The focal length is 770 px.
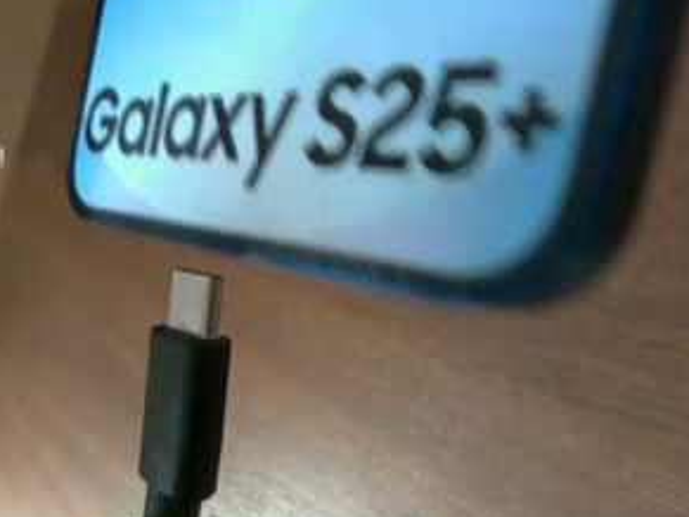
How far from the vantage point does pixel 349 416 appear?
398mm

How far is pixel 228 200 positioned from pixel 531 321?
0.286 m

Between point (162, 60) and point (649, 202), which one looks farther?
point (649, 202)

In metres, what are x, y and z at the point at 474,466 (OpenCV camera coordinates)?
(0.054, 0.089, 0.347)

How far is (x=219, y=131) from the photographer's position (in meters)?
0.080

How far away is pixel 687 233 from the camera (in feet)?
1.036

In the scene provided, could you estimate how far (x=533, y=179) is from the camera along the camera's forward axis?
0.057m

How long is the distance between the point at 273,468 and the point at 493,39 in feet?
1.281

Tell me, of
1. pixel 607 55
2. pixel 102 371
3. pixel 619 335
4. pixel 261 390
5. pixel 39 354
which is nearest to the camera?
pixel 607 55

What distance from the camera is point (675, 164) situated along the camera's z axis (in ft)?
1.065

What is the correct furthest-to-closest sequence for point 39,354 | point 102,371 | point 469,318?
point 39,354 > point 102,371 > point 469,318

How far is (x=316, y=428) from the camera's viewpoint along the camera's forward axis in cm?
41.1

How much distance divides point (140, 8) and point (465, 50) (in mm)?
48

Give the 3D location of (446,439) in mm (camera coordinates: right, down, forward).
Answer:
(44, 82, 359)

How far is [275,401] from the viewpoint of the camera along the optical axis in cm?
43.6

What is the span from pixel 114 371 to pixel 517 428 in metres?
0.323

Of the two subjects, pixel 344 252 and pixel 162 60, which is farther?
pixel 162 60

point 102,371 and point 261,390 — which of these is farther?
point 102,371

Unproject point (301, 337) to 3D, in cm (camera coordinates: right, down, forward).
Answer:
(-2.5, 4.5, 43.5)

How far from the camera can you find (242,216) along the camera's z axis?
2.96 inches

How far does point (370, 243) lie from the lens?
0.065m

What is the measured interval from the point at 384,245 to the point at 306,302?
1.234 ft
